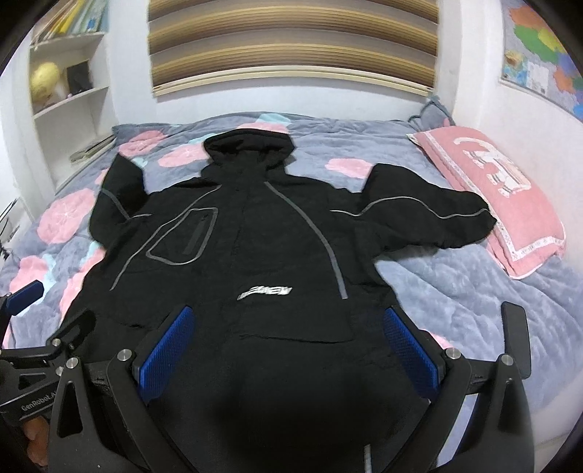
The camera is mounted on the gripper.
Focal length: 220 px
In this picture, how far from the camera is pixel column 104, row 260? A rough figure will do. 33 cm
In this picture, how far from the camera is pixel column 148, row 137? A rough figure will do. 89 cm
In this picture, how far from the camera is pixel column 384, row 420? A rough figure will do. 16 cm
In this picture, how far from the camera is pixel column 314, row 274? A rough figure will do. 32 cm
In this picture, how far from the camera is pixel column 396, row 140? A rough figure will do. 67 cm
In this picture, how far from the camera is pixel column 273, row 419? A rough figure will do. 17 cm
